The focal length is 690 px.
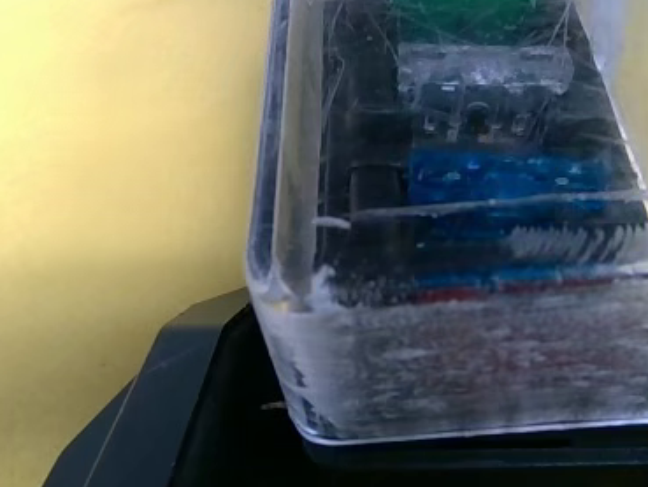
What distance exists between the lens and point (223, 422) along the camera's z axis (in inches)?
2.68

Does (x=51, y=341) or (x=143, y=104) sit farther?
(x=143, y=104)

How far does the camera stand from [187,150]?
12.3cm

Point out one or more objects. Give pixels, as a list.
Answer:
- clear cover (501, 164)

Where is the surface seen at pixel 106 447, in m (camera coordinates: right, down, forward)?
(-0.019, 0.018, 0.063)

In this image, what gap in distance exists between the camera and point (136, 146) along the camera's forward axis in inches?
4.90

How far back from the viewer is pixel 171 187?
11.8cm

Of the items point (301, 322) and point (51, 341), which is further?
point (51, 341)

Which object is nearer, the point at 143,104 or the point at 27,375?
the point at 27,375

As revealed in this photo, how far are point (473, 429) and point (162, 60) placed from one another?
0.103 metres

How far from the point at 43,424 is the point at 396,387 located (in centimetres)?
5.5

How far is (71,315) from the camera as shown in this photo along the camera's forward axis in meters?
0.104

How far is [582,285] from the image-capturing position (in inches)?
2.11

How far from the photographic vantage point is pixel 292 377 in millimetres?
64

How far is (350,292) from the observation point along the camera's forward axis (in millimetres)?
56

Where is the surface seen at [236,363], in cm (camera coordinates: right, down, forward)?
(-0.9, 1.2, 7.2)
